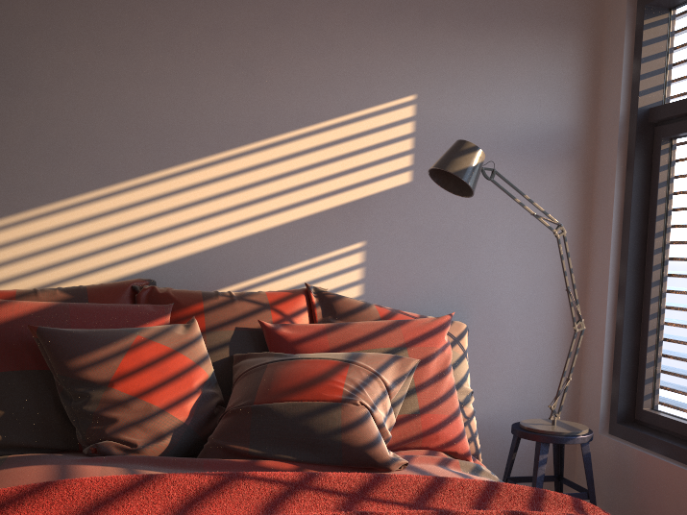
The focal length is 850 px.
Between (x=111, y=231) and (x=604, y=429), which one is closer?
(x=111, y=231)

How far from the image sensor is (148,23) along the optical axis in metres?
3.47

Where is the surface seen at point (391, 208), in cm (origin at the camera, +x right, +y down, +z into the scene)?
(21, -21, 370)

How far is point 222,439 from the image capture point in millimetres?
2566

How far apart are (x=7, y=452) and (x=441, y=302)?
6.26ft

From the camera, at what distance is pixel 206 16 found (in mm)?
3520

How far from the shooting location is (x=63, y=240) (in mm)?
3405

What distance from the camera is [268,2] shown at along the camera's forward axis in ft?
11.7

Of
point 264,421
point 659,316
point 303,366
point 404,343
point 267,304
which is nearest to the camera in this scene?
point 264,421

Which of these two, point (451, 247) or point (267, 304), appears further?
point (451, 247)

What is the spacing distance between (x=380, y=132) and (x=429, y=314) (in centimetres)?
82

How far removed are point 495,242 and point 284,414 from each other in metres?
1.62

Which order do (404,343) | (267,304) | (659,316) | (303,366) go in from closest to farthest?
1. (303,366)
2. (404,343)
3. (267,304)
4. (659,316)

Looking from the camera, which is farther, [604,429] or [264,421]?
[604,429]

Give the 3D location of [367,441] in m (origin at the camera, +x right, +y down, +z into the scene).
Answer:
(0.07, 0.55, 2.50)

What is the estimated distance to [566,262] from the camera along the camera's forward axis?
390 cm

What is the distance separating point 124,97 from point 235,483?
201cm

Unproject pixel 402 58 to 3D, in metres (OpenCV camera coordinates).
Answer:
(0.25, -0.85, 3.71)

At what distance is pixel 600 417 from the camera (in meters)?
3.74

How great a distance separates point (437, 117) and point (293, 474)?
216cm

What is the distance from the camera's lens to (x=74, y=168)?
11.2 feet

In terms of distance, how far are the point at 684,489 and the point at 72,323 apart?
7.55 feet

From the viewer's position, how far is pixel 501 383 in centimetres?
383
